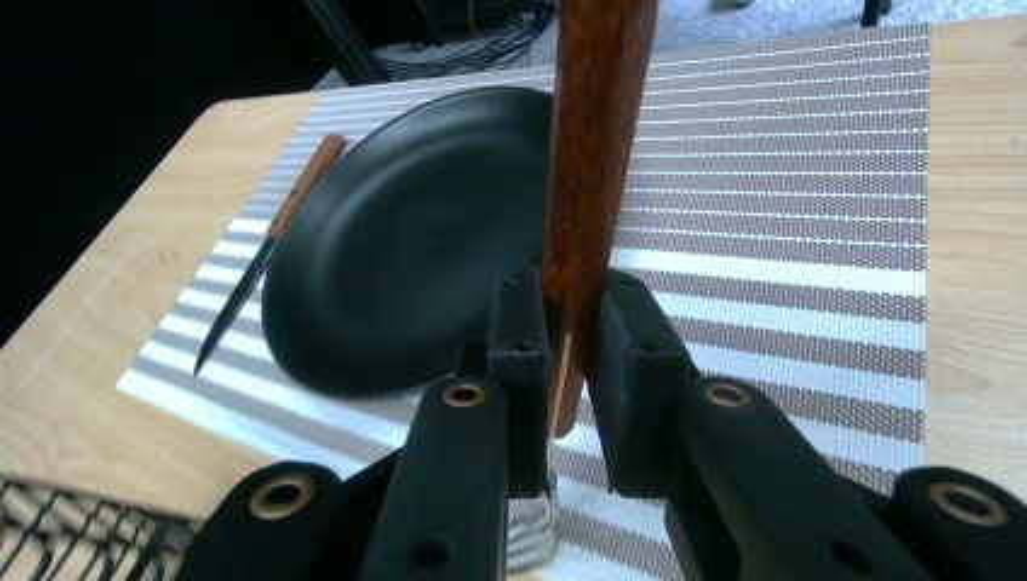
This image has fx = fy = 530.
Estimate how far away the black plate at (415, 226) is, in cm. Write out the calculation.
True size ≈ 20.9 cm
Opposite edges: (306, 383), (530, 91)
Size in pixels = √((530 − 306)² + (383 − 91)²) = 368 px
Depth = focal length × true size ÷ size in pixels = 530 × 20.9 ÷ 368 = 30.1 cm
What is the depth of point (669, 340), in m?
0.077
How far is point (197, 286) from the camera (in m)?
0.399
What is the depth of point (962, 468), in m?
0.164
